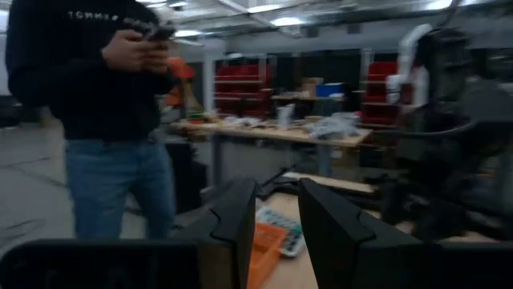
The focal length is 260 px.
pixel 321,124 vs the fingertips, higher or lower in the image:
higher
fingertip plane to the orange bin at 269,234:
26.7 centimeters
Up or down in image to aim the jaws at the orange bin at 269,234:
down
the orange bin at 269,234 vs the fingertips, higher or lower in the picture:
lower
